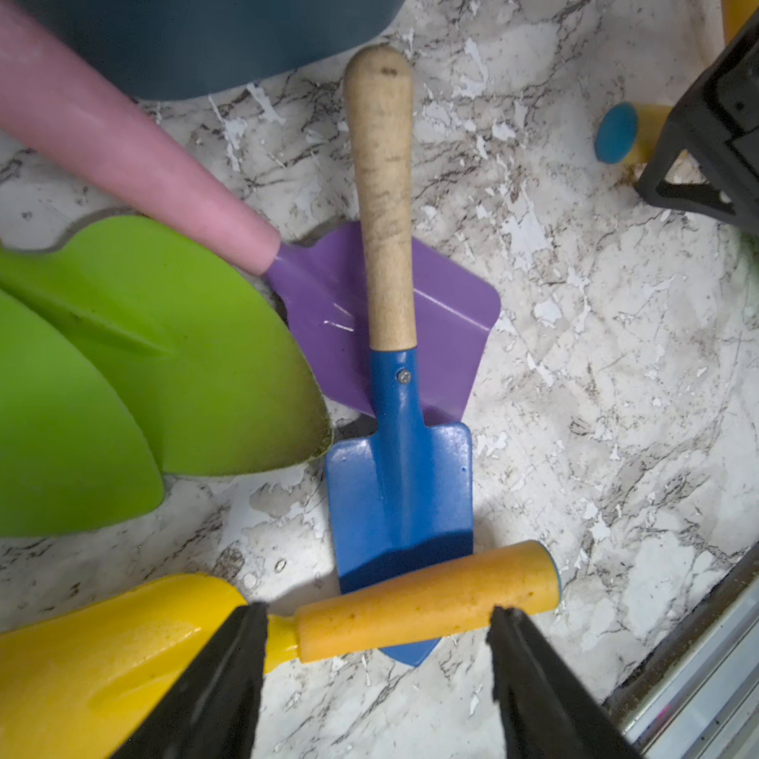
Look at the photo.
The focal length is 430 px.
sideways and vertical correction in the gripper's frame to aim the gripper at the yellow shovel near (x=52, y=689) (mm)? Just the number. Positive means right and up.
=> -90, -35
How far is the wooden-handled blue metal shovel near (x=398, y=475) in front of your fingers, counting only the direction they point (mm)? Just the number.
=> 70
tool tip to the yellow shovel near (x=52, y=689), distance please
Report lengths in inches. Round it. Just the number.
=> 4
